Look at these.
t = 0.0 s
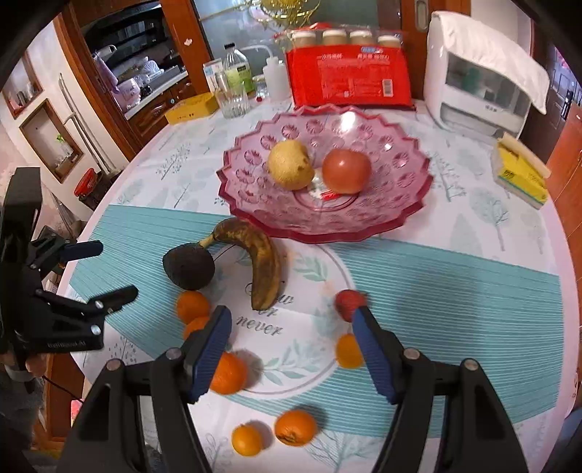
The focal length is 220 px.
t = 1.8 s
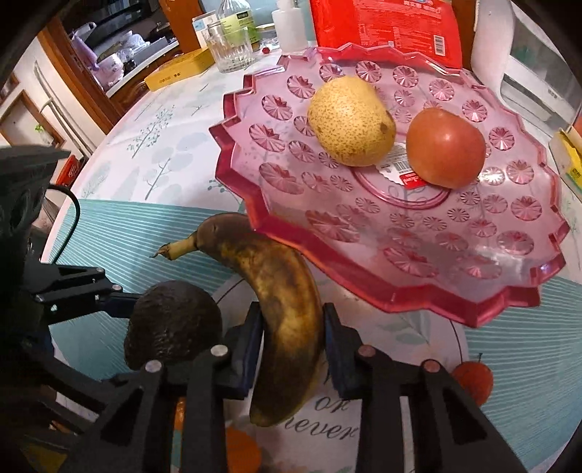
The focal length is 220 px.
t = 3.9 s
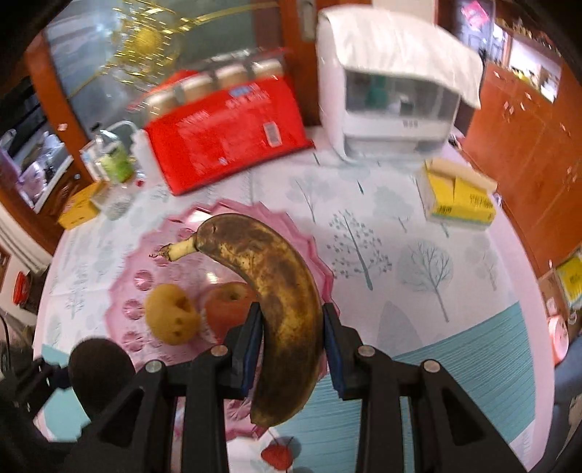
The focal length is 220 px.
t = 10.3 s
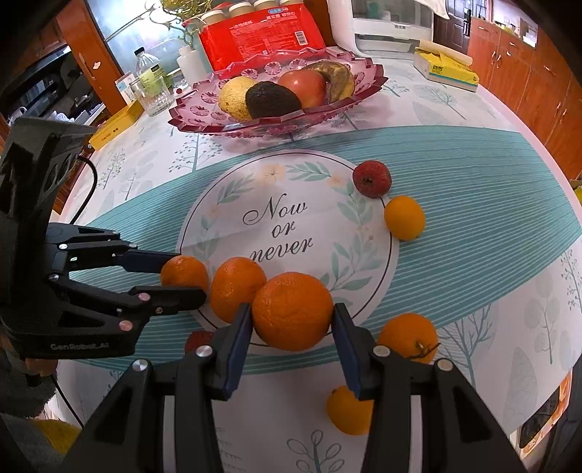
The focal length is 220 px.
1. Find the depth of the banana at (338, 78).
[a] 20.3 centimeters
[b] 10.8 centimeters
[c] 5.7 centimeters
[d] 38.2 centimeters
[a]
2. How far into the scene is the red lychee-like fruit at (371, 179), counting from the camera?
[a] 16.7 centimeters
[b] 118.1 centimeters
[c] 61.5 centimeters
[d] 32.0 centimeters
[a]
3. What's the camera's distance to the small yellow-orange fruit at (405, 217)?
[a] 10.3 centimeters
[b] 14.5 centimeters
[b]
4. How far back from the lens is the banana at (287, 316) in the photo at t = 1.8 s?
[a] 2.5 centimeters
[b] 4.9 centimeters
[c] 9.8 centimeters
[c]
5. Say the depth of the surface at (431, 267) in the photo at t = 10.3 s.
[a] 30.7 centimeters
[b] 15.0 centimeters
[b]
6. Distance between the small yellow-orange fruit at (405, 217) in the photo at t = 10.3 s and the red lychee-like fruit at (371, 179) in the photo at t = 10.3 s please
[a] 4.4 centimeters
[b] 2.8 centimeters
[a]
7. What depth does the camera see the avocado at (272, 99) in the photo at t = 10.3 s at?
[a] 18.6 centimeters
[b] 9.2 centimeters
[a]
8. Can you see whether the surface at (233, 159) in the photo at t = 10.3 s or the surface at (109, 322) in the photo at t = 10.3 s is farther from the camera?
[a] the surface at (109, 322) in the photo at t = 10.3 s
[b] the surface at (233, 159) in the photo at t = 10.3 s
[b]
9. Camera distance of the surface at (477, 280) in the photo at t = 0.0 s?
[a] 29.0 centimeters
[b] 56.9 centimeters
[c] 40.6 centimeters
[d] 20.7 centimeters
[d]
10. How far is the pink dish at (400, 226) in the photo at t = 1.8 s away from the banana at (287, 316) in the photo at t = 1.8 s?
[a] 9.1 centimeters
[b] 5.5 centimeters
[a]
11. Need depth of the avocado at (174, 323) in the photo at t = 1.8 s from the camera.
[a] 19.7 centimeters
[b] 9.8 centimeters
[b]
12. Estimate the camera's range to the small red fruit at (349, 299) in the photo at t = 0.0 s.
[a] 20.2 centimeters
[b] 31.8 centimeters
[a]
